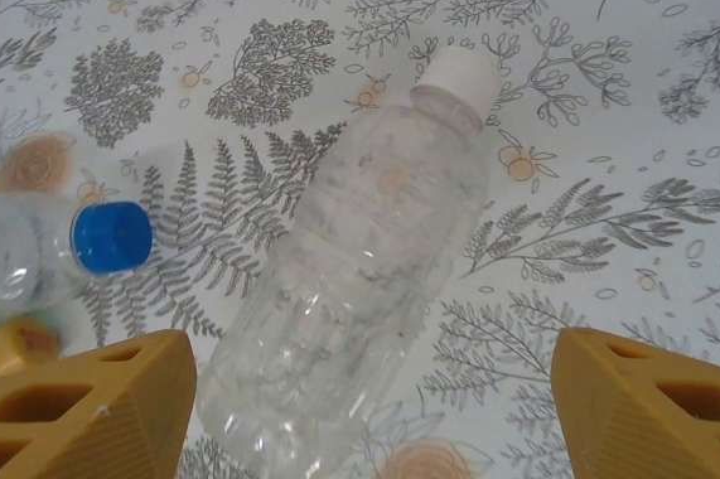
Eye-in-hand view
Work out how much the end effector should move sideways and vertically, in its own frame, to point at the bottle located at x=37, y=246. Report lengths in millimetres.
Left: 139 mm / down: 44 mm.
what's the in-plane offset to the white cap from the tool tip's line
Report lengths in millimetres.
Right: 34 mm / up: 24 mm.
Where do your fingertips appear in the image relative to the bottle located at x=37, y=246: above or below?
Below.
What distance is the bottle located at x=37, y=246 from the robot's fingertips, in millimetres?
177 mm.
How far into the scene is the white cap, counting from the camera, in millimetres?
186 mm.
